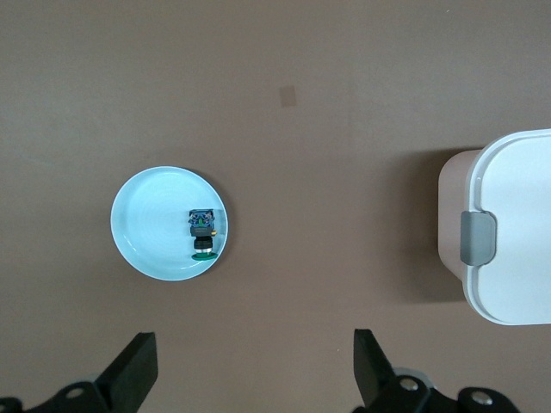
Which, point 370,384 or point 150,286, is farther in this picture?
point 150,286

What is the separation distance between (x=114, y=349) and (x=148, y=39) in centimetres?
51.3

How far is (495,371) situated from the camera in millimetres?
579

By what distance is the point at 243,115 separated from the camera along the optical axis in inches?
19.91

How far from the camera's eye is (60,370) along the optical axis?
0.585 m

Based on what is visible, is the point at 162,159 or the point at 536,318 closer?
the point at 536,318

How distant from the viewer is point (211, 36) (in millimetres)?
486

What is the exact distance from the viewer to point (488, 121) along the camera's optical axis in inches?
19.88

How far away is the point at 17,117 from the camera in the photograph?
508 millimetres

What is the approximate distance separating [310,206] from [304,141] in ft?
0.336

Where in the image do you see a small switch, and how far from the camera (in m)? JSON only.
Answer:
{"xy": [202, 233], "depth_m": 0.509}

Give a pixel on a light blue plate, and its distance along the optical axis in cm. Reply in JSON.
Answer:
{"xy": [145, 224], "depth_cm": 53.5}

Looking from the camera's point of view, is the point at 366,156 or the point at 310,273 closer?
the point at 366,156

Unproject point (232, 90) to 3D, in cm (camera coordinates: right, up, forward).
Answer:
(-6.8, 17.9, 49.9)

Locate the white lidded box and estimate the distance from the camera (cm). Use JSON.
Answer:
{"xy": [516, 224], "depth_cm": 37.7}

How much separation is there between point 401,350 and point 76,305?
0.564 meters

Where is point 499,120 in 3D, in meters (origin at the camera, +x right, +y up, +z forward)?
(0.338, 0.138, 0.505)

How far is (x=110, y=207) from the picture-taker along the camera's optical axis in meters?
0.533

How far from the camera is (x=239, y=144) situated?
1.685 ft

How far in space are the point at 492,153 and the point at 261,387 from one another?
51.4cm
